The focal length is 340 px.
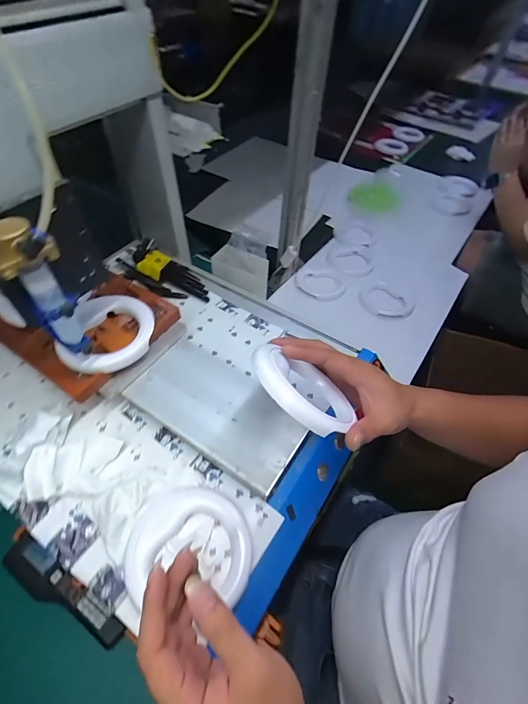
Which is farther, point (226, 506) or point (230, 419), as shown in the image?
point (230, 419)

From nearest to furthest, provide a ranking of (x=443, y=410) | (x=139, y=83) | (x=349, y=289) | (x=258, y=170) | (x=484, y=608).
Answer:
(x=484, y=608) → (x=443, y=410) → (x=139, y=83) → (x=349, y=289) → (x=258, y=170)

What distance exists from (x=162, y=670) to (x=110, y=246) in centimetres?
83.6

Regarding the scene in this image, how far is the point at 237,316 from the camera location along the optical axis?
58.4cm

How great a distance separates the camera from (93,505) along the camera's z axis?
381 mm

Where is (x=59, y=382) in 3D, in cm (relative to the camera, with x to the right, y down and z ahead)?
(-26.3, 4.0, 42.3)

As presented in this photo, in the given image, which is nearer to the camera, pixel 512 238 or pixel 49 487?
pixel 49 487

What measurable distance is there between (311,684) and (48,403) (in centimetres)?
54.7

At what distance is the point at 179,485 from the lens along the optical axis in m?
0.392

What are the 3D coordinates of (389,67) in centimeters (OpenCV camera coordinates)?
(17.0, -38.7, 48.0)

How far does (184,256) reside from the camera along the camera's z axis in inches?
26.71

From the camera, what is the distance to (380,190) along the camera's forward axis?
1146 millimetres

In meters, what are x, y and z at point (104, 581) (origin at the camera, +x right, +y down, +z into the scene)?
(-0.167, 0.241, 0.338)

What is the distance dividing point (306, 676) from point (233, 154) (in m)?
1.377

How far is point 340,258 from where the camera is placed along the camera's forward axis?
0.965 m

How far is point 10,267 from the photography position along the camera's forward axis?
0.944 ft

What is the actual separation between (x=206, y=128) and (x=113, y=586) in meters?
0.637

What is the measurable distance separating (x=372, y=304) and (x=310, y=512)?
56.7 centimetres

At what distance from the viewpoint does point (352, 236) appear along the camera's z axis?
100.9cm

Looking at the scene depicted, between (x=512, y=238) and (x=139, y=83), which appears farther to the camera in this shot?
(x=512, y=238)

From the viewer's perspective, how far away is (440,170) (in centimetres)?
131.8

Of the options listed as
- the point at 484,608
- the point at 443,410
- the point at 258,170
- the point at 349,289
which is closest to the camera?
the point at 484,608

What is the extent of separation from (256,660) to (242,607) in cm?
15.5
